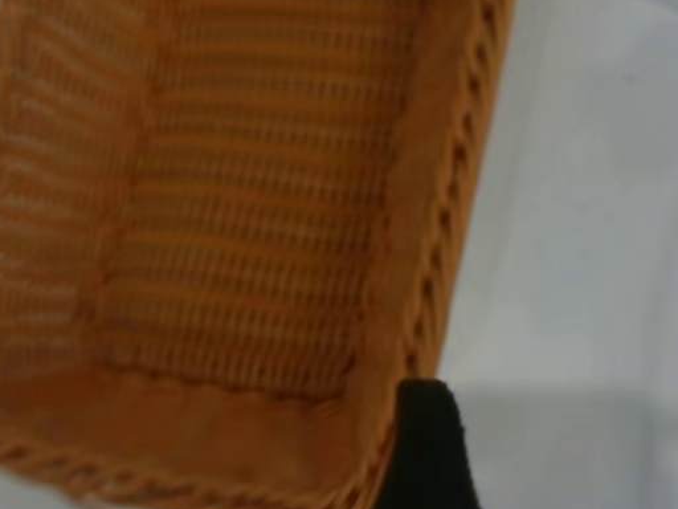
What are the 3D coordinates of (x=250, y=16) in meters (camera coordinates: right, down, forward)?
(-0.041, -0.112, 0.381)

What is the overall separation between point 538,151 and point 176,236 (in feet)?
0.545

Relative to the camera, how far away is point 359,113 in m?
0.368

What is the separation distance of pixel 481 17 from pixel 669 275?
0.451ft

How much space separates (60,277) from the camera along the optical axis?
353 millimetres

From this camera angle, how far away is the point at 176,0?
38.7 cm

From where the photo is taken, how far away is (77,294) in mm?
362

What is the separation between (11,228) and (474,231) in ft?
0.638

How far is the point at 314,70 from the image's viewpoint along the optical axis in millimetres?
372

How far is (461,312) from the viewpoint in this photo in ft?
1.159

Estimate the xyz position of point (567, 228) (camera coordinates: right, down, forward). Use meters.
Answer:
(0.098, -0.011, 0.353)

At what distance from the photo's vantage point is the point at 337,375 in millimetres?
350

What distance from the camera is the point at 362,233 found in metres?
0.359

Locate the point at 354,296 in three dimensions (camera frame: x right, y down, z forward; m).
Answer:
(0.007, 0.018, 0.355)

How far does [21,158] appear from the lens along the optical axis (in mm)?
327

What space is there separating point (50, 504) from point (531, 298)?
230 mm

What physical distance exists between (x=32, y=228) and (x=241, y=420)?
118mm

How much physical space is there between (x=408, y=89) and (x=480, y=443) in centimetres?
15.8
